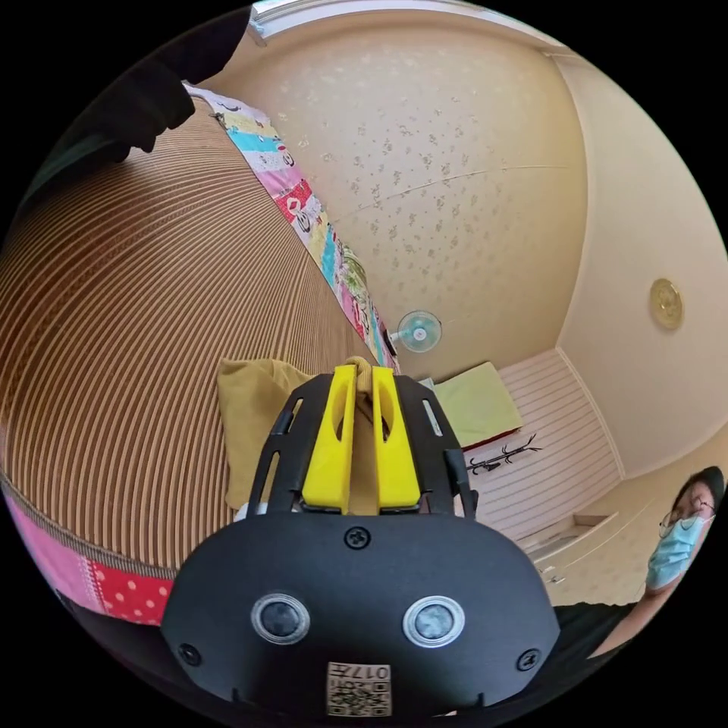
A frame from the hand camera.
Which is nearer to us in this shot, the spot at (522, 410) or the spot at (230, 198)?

the spot at (230, 198)

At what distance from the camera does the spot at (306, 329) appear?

approx. 69 centimetres

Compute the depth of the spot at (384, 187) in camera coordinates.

approx. 140 centimetres

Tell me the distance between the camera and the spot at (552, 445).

approx. 249 centimetres

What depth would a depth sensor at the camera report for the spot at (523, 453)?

approx. 268 centimetres

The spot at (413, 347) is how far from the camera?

approx. 234 centimetres

